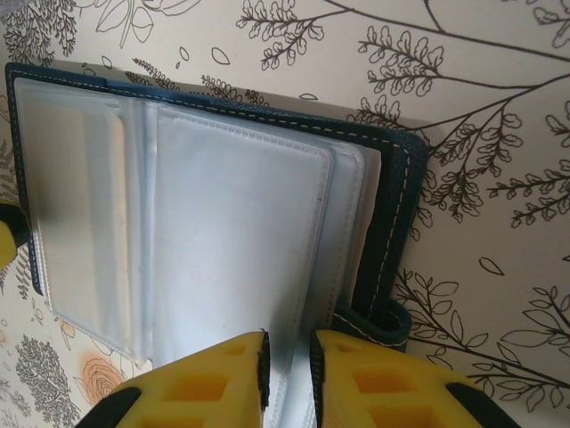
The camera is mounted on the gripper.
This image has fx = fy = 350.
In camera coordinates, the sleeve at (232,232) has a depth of 94 mm.
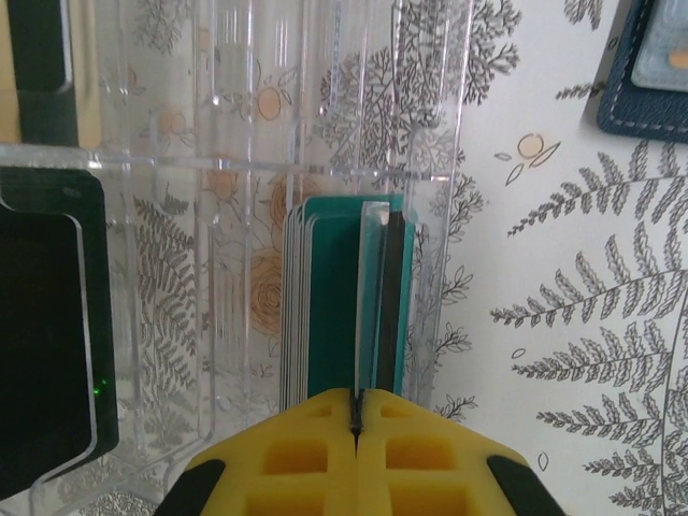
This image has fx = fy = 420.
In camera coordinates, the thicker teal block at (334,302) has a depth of 111 mm.
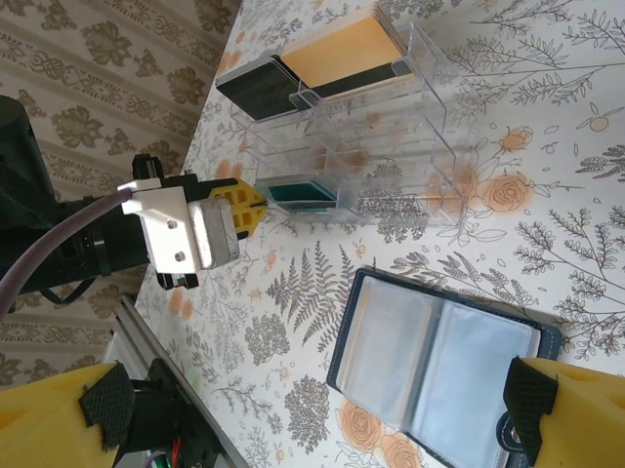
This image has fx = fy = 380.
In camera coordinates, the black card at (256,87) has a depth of 319 mm.
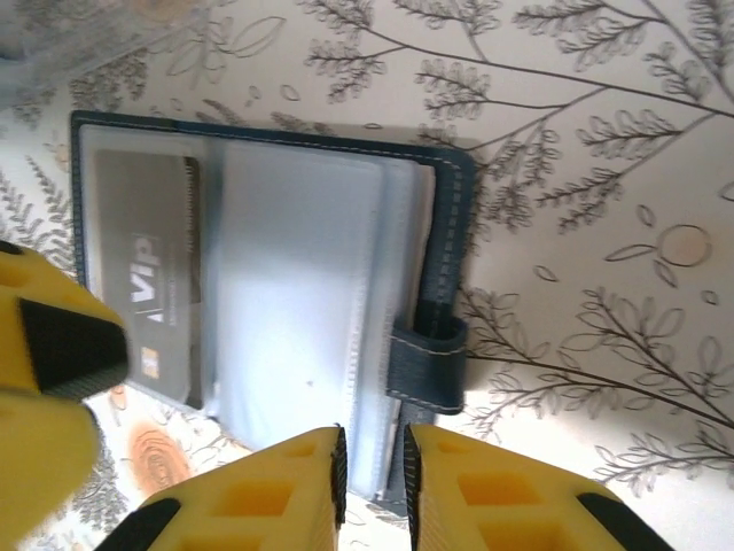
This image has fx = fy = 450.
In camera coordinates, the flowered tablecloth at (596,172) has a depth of 97 mm.
